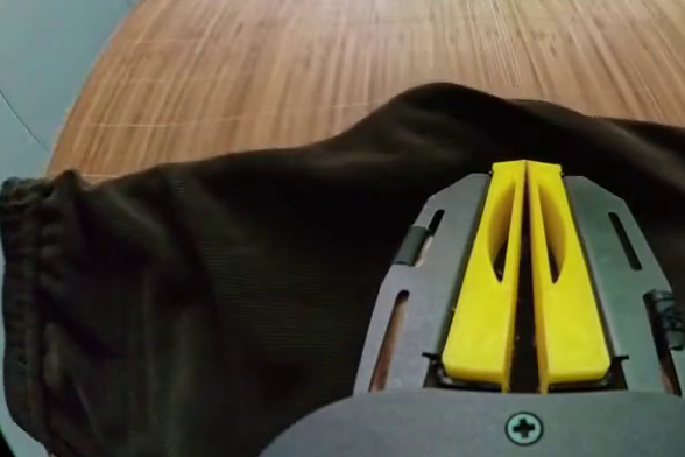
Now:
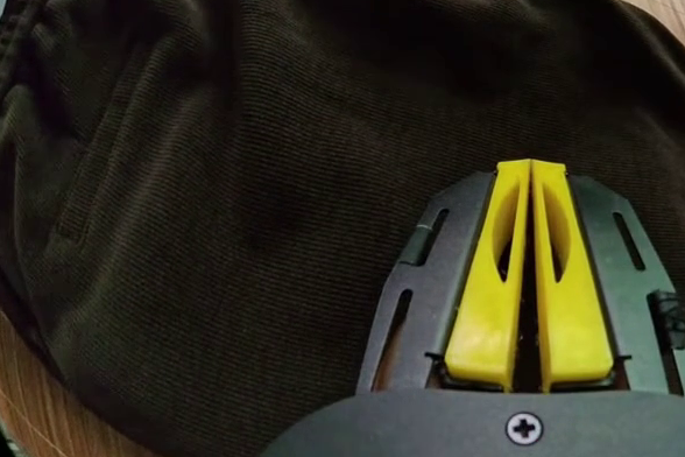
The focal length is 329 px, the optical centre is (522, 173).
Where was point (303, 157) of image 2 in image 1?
[281, 349]
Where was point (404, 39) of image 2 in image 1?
[327, 222]
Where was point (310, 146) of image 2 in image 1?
[283, 339]
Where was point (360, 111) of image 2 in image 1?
[311, 300]
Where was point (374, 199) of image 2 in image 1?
[341, 371]
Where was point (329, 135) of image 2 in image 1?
[294, 327]
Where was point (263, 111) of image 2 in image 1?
[241, 320]
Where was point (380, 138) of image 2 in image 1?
[332, 319]
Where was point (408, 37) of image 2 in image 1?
[329, 220]
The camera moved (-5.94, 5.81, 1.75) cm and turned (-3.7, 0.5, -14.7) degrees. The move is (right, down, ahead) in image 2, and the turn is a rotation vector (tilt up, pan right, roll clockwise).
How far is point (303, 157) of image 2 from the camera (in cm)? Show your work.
Same point in image 1: (281, 349)
Lens distortion: too large to triangulate
Depth by eye ≈ 12.4 cm
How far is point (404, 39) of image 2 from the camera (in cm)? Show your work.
Same point in image 1: (327, 222)
Lens distortion: too large to triangulate
Depth by eye ≈ 15.9 cm
